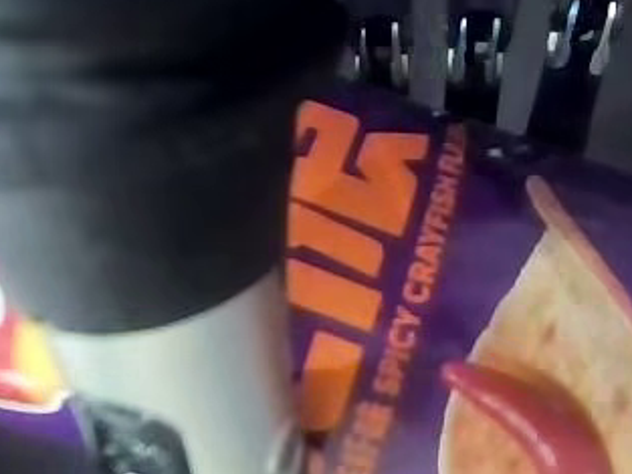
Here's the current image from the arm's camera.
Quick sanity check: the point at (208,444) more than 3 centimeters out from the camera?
Yes.
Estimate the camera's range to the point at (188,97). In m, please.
Roughly 0.050 meters.
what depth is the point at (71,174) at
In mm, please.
Roughly 52 millimeters.
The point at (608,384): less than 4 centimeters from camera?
No.
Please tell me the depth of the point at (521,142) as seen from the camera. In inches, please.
Roughly 3.8 inches.
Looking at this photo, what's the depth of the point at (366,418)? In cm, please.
Roughly 8.9 centimeters.
